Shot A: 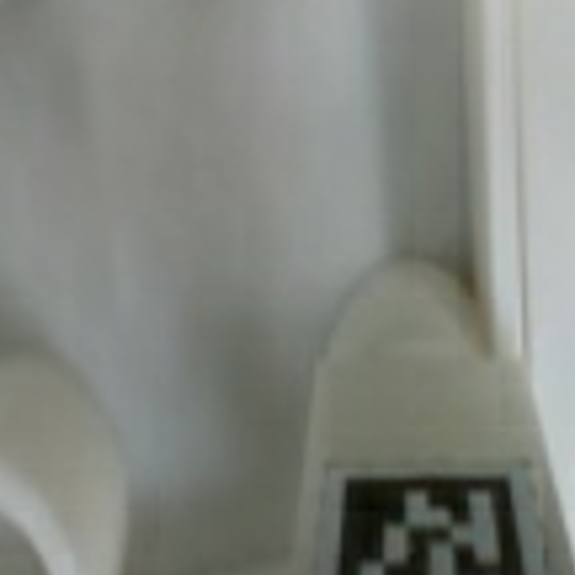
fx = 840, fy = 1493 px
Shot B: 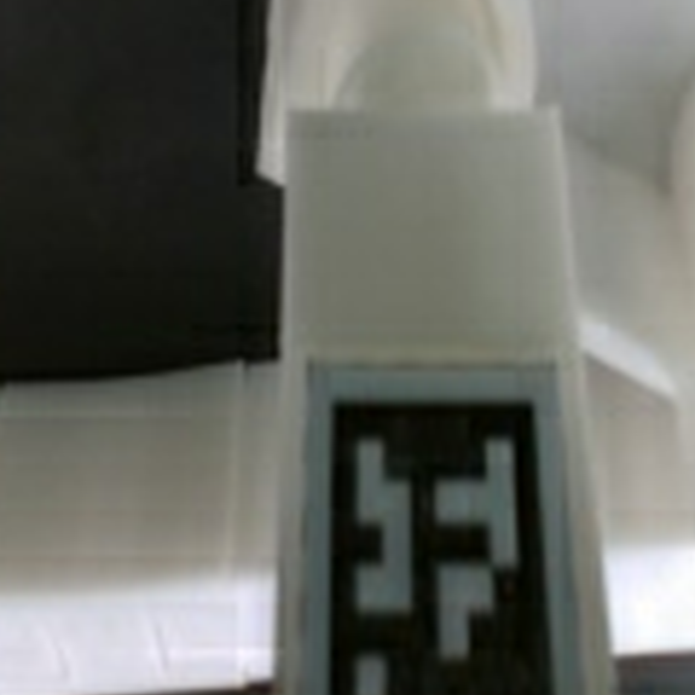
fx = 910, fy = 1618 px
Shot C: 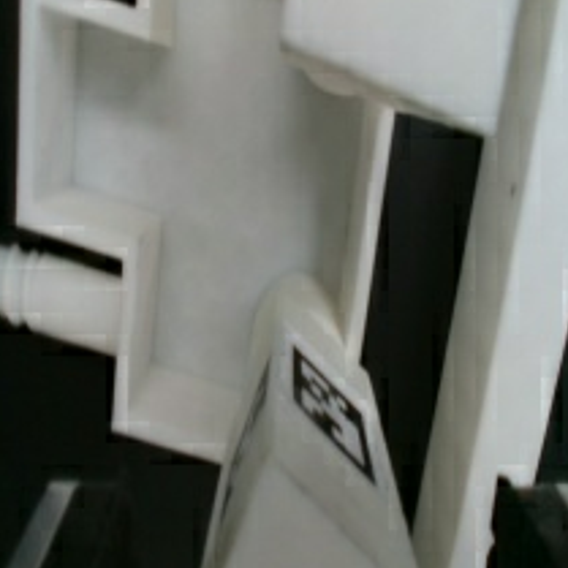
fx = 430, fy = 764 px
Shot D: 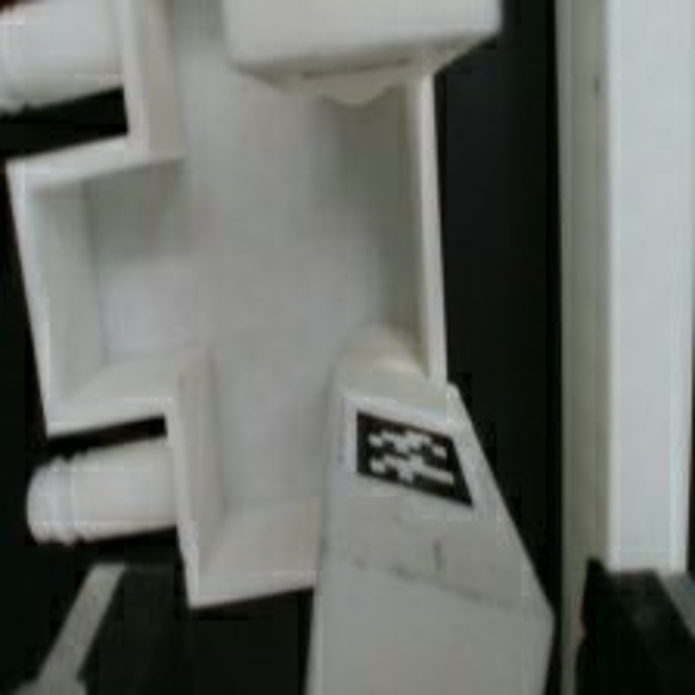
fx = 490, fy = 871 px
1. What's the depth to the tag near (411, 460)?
9.2 centimeters, roughly.
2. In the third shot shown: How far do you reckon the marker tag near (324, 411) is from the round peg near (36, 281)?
Roughly 9.7 centimeters in a straight line.
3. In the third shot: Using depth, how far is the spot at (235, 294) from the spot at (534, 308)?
Looks like 9.6 centimeters.
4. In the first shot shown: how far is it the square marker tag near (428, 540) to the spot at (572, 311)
Roughly 4.7 centimeters in a straight line.
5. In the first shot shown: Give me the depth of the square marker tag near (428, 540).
I'd estimate 8.2 centimeters.
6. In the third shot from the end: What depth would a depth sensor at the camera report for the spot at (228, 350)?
It's roughly 18.7 centimeters from the lens.
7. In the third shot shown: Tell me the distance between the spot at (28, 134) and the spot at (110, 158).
Roughly 2.8 centimeters.
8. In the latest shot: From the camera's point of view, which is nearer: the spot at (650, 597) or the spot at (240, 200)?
Looks like the spot at (650, 597).
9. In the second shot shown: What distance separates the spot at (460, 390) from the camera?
The depth is 7.8 centimeters.
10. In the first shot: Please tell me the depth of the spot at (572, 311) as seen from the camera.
Depth: 11.9 centimeters.
